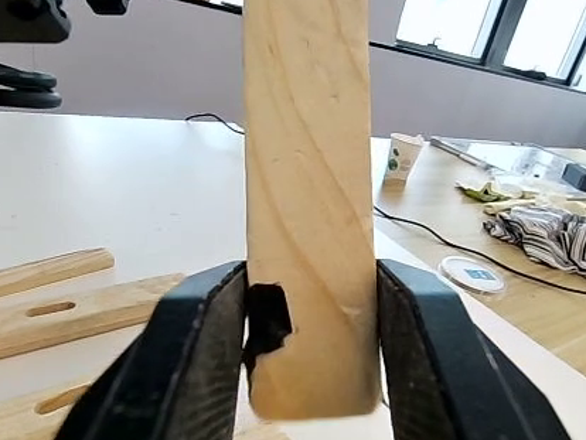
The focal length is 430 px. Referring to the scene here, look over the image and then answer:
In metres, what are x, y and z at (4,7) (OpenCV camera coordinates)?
(-0.078, -0.057, 0.123)

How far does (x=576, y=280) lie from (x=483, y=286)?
192mm

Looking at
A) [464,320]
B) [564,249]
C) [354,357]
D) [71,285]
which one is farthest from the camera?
[564,249]

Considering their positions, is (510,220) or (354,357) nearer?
(354,357)

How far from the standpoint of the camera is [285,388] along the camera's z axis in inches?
3.59

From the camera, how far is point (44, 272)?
1.286ft

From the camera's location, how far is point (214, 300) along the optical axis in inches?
2.93

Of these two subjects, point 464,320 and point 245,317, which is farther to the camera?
point 245,317

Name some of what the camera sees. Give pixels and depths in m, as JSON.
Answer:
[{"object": "short crossbar", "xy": [17, 278], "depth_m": 0.378}, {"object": "leg", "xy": [309, 161], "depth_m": 0.096}]

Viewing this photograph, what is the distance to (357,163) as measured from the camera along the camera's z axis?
0.322 feet

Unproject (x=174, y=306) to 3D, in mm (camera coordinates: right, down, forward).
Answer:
(-20, 14, 71)

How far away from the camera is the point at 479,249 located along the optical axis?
0.669 metres

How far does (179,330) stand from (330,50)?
0.070m

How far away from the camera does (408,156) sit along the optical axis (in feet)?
3.070

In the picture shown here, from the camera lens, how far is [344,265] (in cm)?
9.4

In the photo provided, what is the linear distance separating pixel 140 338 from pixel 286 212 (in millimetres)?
41

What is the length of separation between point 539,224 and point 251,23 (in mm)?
727

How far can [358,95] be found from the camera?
100mm
